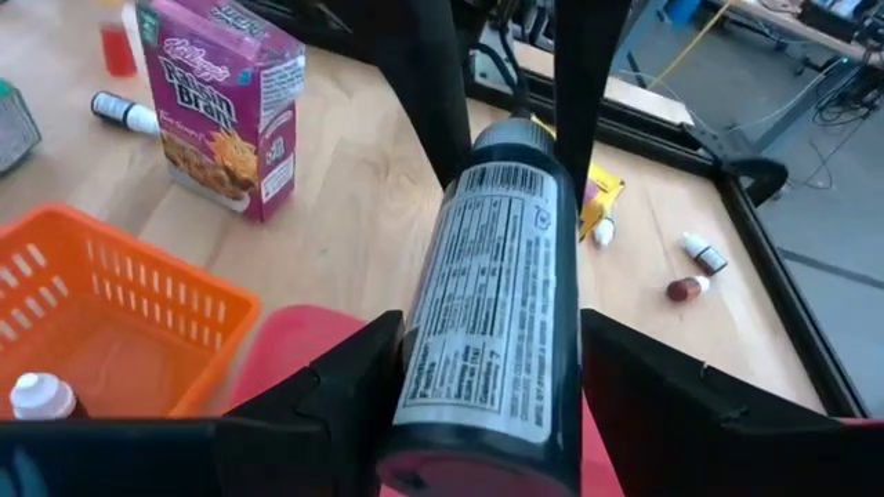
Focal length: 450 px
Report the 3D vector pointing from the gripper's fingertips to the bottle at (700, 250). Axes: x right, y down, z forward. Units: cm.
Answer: [23.8, -1.9, 32.3]
